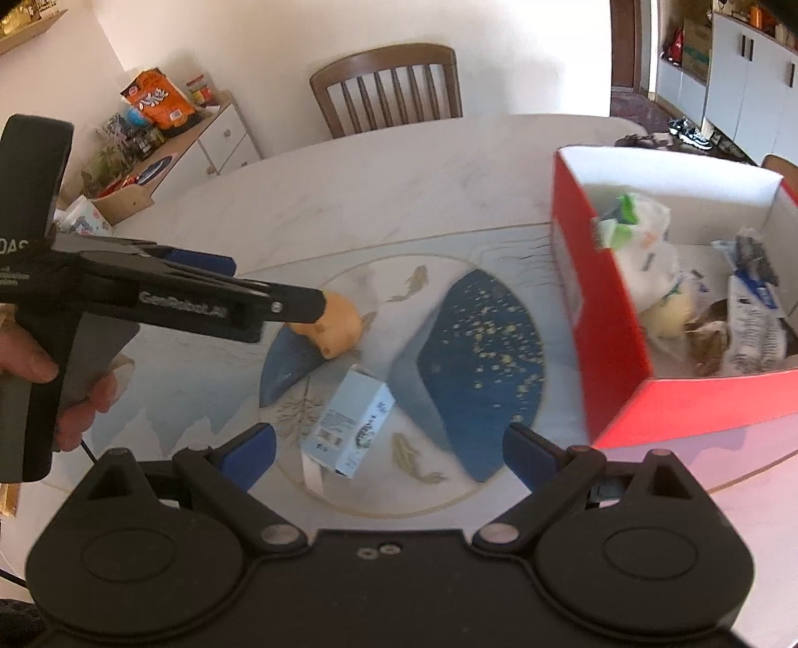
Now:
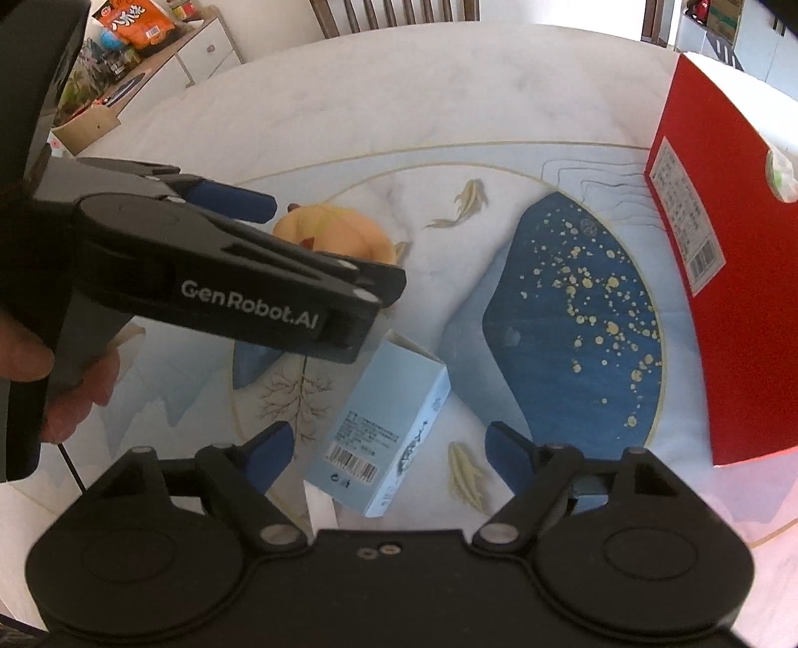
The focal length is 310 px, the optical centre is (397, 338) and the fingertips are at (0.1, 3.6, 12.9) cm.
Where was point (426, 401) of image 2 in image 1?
[372, 402]
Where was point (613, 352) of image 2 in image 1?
[506, 374]
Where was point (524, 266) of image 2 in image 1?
[447, 323]
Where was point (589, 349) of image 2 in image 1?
[488, 373]
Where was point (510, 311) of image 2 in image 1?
[435, 352]
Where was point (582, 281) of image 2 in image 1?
[488, 329]
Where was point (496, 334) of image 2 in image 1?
[425, 366]
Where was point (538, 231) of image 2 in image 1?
[460, 298]
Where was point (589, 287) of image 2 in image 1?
[492, 333]
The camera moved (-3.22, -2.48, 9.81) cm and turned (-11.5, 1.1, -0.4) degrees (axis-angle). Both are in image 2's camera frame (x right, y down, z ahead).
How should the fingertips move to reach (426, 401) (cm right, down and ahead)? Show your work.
Same point in image 1: (372, 402)
Lens distortion: small
With the camera's turn undone = (372, 402) rotated by (11.5, -1.1, 0.4) degrees = (366, 339)
Shift in y = 339 - 401 = -62 px
Pixels from centre = 339 - 338 = 1 px
Depth = (focal length · move down - pixels from centre · move ahead) / shift = (310 · (-2.48) - 1 · 9.81) / (-62) = (-768.8 - 9.81) / (-62) = -778.61 / (-62) = 12.6 cm
Right of the camera = (x - centre x) · depth / focal length = (426 - 397) · 12.6 / 310 = 1.2 cm
Down from the camera = (y - centre y) · depth / focal length = (401 - 338) · 12.6 / 310 = 2.6 cm
From the fingertips = (right, down, depth) - fingertips = (1.2, 2.6, 12.6) - (0.1, 3.6, 12.9) = (1.1, -1.0, -0.3) cm
Would closing now pinch that exact spot? maybe
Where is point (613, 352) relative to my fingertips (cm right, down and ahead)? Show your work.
Same point in image 1: (506, 374)
Lens distortion: too large to triangulate
Estimated depth ≈ 13.6 cm
Right of the camera ≈ 11.6 cm
Down from the camera ≈ 0.8 cm
From the fingertips = (right, down, depth) - fingertips = (11.6, 0.8, 13.6) - (0.1, 3.6, 12.9) = (11.5, -2.8, 0.7) cm
Would closing now pinch that exact spot? no
